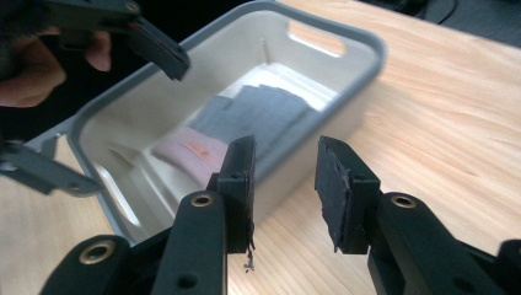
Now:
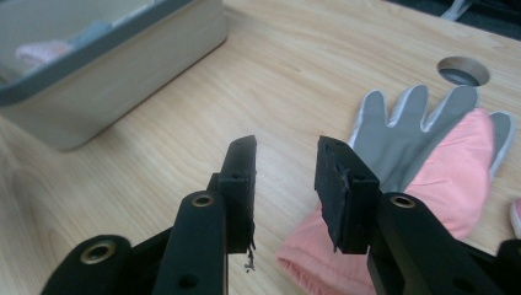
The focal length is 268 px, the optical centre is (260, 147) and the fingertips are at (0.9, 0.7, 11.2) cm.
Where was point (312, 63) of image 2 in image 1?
[490, 163]
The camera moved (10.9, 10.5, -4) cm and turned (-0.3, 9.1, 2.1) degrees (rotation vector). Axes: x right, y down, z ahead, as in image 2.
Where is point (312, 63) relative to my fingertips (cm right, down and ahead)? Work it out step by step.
Same point in image 1: (490, 163)
Lens distortion: small
Without the rotation = (490, 163) rotated by (0.3, -9.1, -2.1) degrees = (425, 153)
Shift in x = 425 - 312 = 113 px
Pixels from centre = 425 - 260 = 165 px
Depth = (focal length × move right - pixels from centre × move ahead) / shift = (268 × 10.9 - 165 × (-4)) / 113 = (2921.2 - (-660)) / 113 = 3581.2 / 113 = 31.7 cm
Right of the camera ≈ 6.3 cm
Down from the camera ≈ -10.0 cm
From the fingertips = (right, down, depth) - fingertips = (6.3, -10.0, 31.7) - (0.9, 0.7, 11.2) = (5.4, -10.7, 20.5) cm
Is that point where the fingertips would close? no
